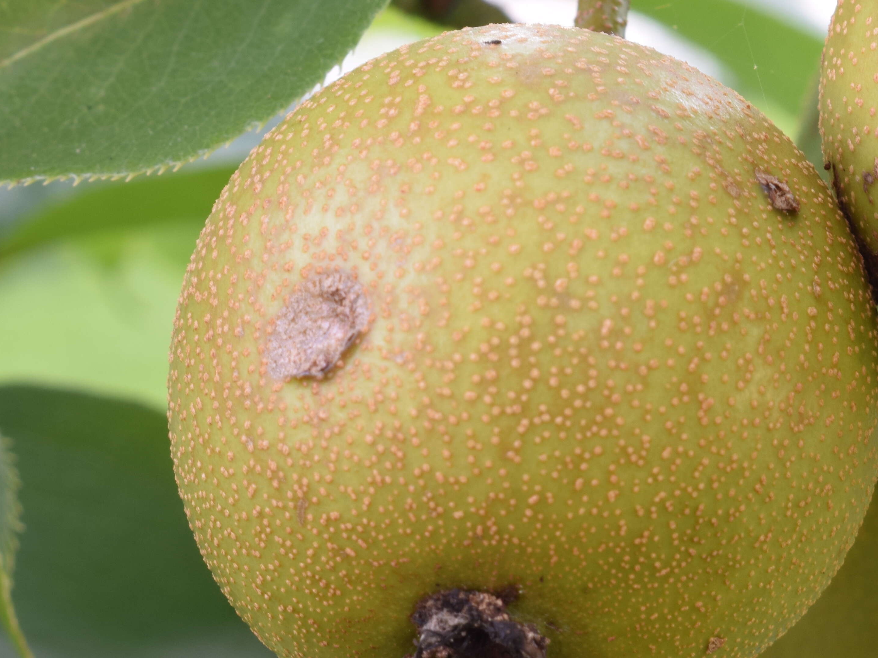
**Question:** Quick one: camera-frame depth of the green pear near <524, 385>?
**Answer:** 187 mm

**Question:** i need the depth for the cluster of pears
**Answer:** 192 mm

